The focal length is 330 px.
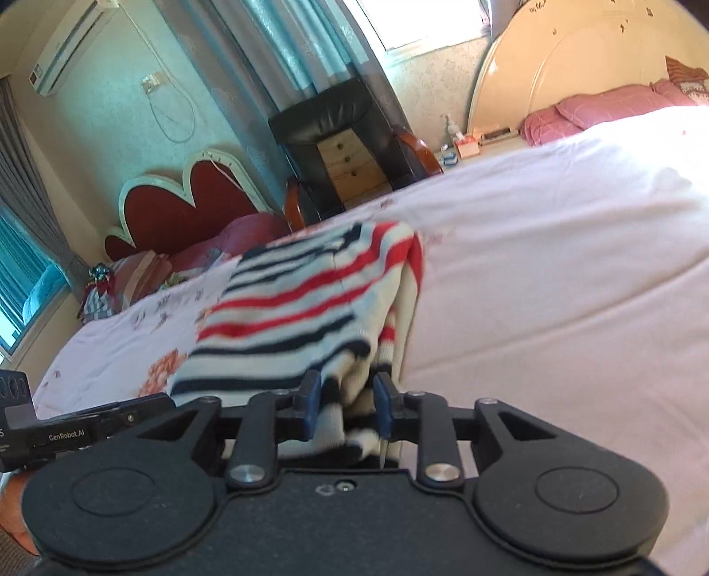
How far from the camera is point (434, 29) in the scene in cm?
106.1

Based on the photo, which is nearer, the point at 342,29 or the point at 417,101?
the point at 342,29

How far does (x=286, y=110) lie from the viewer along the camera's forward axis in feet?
3.993

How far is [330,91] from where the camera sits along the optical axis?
3.854 ft

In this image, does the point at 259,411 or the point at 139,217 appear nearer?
the point at 259,411

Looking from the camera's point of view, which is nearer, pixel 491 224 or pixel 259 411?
pixel 259 411

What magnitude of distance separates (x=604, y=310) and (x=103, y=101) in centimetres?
237.7

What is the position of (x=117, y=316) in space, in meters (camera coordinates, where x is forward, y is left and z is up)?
(0.702, 0.591, -0.038)

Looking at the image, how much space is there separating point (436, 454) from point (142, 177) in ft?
7.124

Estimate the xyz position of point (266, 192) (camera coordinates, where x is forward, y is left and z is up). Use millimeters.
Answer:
(1690, 440, 592)

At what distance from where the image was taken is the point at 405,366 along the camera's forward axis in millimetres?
228

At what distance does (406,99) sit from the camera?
131.4 cm

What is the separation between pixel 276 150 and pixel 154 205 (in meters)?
0.916

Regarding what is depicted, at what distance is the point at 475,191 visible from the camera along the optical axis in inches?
13.53

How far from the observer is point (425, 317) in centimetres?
25.1

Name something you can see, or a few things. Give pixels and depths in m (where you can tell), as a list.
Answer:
- cream headboard [532, 58]: 0.996 m
- air conditioner [71, 44]
- striped sweater [306, 310]

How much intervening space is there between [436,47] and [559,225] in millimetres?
1407

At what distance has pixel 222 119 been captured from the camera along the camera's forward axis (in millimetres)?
1449
